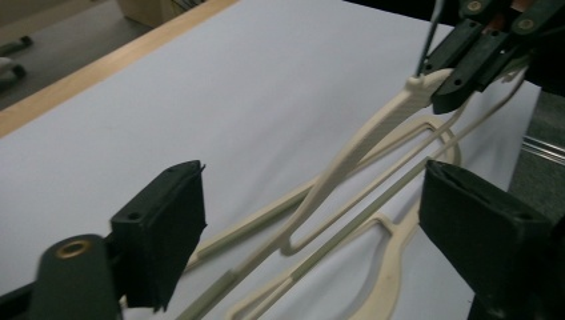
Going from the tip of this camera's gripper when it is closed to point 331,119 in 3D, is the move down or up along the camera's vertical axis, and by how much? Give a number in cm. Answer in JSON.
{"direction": "up", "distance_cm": 5.5}

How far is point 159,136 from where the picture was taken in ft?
1.10

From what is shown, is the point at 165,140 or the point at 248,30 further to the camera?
the point at 248,30

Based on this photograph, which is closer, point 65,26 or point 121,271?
point 121,271

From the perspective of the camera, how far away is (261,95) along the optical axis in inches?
14.69

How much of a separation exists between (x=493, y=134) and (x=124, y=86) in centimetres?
46.5

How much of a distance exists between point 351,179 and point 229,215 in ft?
0.40

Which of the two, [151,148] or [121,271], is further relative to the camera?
[151,148]

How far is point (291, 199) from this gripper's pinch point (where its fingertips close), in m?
0.16

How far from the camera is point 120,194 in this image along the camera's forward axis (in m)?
0.29

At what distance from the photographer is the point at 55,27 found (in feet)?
5.90

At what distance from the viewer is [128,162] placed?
315 millimetres

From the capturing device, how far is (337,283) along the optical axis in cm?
22.7

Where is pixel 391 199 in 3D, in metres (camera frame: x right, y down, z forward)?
(0.102, 0.037, 0.271)

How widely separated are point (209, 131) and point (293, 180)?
0.12m

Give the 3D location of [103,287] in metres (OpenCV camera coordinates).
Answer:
(-0.032, 0.023, 0.052)

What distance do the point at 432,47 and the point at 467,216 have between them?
0.42m

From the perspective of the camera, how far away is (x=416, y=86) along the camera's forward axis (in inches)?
5.44

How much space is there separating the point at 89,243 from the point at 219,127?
28.5 centimetres

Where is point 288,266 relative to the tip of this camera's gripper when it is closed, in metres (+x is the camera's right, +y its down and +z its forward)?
(-0.005, 0.079, 0.123)

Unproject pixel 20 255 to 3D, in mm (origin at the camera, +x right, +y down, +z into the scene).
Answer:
(-231, 84, 253)

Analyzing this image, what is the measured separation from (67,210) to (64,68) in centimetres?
164.2

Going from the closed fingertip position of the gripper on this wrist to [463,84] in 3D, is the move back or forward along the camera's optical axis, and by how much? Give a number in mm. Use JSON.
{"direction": "forward", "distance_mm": 25}

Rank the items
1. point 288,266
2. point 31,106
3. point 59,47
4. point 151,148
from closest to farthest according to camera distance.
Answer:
1. point 288,266
2. point 151,148
3. point 31,106
4. point 59,47

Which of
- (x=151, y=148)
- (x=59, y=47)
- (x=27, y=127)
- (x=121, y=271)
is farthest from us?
(x=59, y=47)

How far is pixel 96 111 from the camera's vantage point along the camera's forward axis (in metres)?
0.37

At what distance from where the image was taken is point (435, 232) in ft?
0.28
